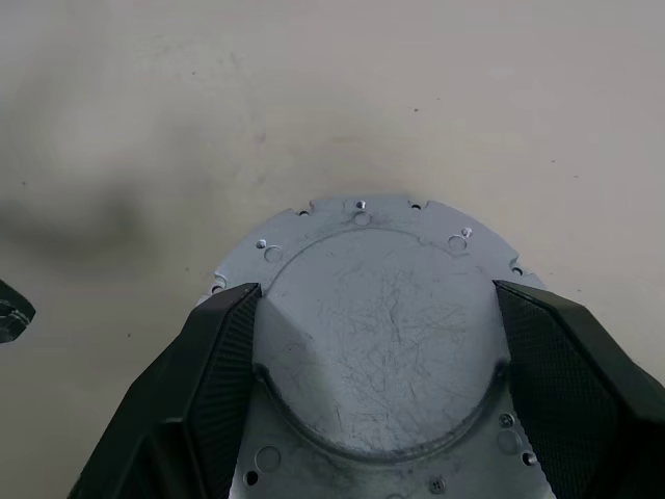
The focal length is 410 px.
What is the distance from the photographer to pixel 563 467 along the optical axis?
2.62 inches

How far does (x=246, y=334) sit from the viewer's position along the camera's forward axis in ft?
0.286

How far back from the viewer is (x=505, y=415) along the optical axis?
83 mm

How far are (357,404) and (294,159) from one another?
0.115m

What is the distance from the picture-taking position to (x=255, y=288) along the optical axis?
0.097 metres

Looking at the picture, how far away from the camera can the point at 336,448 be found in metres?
0.079

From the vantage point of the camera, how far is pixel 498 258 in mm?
104

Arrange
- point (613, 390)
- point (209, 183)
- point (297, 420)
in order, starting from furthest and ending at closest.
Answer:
point (209, 183), point (297, 420), point (613, 390)

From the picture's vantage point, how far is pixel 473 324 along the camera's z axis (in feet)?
0.299

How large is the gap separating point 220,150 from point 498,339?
13.5 centimetres

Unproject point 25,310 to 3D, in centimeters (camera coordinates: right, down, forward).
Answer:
(-7.0, 1.4, 9.4)

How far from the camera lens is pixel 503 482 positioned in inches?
3.02

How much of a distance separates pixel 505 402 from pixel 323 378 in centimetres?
3.8

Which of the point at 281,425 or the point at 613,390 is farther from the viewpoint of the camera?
the point at 281,425

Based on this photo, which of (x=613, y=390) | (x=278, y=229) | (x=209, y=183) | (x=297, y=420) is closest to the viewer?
(x=613, y=390)

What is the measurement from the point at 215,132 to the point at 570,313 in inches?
6.11

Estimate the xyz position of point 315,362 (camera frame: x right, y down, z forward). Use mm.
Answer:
(-3, 24, 88)

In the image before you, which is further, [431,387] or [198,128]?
[198,128]

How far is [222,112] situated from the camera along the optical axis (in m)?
0.186

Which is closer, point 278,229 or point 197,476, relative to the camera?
point 197,476

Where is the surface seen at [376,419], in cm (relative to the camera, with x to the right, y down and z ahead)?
(1.0, 3.4, 8.1)

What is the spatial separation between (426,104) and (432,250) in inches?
4.21
